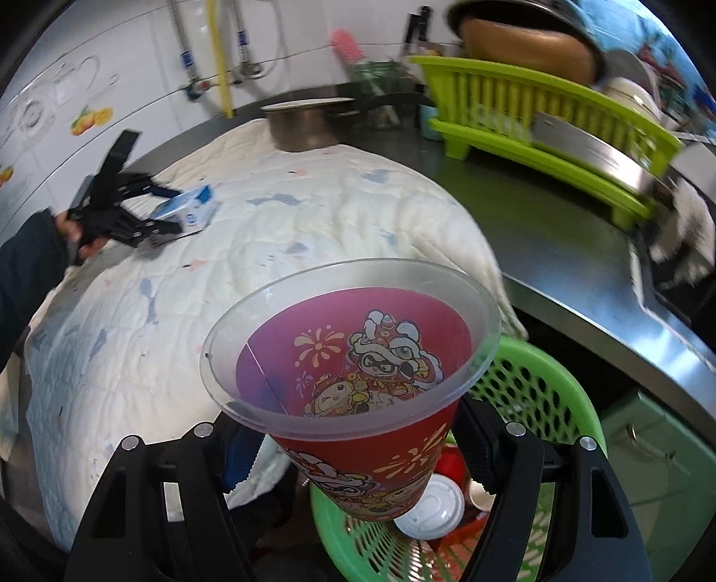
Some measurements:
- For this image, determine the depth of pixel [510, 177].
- Approximately 13.3 in.
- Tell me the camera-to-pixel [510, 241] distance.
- Approximately 9.8 in.
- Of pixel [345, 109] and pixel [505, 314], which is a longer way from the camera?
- Pixel [345, 109].
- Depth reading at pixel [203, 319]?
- Approximately 8.4 in.
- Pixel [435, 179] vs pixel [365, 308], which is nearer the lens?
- Pixel [365, 308].
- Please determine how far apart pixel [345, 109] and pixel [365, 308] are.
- Approximately 18.3 in.
